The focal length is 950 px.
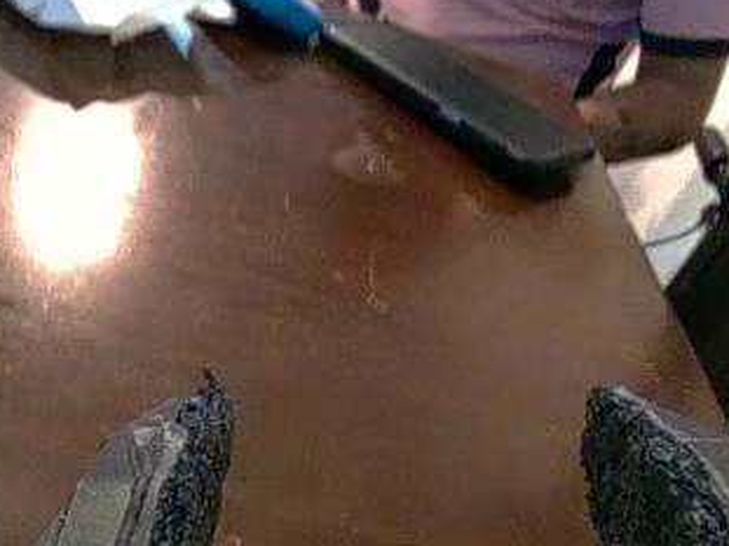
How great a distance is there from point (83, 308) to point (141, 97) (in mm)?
146

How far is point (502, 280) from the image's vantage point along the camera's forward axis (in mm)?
383

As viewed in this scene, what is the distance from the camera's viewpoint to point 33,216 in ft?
0.995

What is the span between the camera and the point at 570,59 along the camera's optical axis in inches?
35.75

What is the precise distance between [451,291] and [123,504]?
0.933 ft

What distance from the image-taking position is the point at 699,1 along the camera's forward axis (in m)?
0.848

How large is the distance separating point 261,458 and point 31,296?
0.272ft

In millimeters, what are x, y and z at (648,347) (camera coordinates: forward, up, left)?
(382, -30, -112)

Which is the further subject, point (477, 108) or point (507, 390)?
point (477, 108)

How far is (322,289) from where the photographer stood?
0.330 metres

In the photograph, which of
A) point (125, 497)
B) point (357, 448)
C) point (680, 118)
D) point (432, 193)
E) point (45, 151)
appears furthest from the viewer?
point (680, 118)

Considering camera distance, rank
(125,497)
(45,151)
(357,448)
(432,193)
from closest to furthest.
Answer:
(125,497)
(357,448)
(45,151)
(432,193)

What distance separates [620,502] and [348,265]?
25.2 centimetres

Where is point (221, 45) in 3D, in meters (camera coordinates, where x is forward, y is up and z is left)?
(0.467, 0.112, 0.071)

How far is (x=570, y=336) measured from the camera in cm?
36.6

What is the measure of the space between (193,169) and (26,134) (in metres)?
0.062

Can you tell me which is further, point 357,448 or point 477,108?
point 477,108

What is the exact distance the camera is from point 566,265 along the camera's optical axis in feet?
1.358

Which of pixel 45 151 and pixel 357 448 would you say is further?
pixel 45 151

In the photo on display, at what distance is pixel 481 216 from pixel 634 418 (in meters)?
0.323

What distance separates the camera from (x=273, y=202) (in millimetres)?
365

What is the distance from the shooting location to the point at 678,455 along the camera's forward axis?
0.091 meters

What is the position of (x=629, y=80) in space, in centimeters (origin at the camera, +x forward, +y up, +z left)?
(91.0, 18.0, -24.7)
